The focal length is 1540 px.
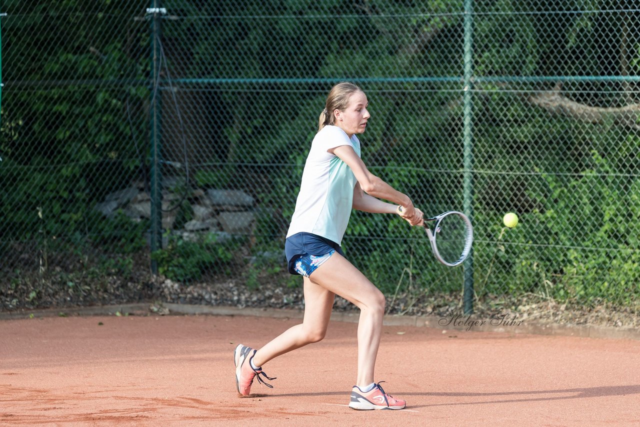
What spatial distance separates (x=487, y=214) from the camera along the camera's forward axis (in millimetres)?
15141

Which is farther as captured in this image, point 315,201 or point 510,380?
point 510,380

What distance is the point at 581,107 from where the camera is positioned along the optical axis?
15289 mm

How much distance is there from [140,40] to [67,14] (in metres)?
0.94

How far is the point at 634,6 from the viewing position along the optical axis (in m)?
15.0

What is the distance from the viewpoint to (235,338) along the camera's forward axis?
43.7 feet

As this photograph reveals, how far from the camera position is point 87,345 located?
12.5 meters

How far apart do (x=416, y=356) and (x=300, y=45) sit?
6.28m

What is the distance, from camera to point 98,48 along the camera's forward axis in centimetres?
1664

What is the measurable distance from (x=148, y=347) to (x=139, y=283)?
3.97 m

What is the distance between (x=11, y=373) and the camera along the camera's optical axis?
34.4 ft

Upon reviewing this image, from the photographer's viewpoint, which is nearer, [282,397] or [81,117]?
[282,397]

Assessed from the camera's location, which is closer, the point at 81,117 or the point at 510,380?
the point at 510,380

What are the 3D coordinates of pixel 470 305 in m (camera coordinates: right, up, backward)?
(1.42, -0.87, -14.62)

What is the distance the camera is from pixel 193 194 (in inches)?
683

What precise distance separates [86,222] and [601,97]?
5.56 m

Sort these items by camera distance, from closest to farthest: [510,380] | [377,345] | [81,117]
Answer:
[377,345] → [510,380] → [81,117]

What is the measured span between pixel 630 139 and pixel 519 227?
4.46 ft

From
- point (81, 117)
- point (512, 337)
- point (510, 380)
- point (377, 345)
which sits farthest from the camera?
point (81, 117)

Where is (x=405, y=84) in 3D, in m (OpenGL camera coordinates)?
(0.87, 1.32, -15.77)

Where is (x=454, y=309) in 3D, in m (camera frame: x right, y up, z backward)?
(1.29, -0.92, -14.79)

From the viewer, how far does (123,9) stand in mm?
16687

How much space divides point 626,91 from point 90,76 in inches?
229
